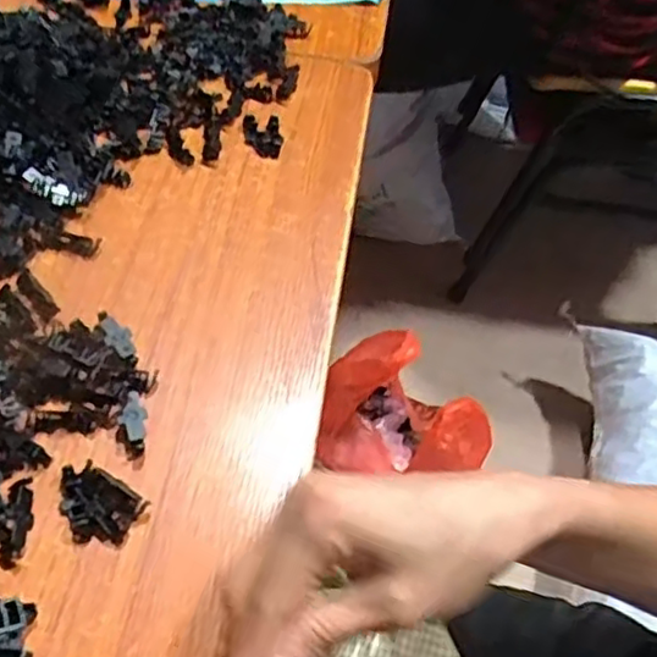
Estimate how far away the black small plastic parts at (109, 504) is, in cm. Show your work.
Edges: (59, 504), (148, 504)
Real size ≈ 4.0 cm
Size in pixels = 148 - 59 = 89 px
Focal length ≈ 770 px
Distance = focal length * real size / size in pixels = 770 * 4.0 / 89 = 34.6 cm
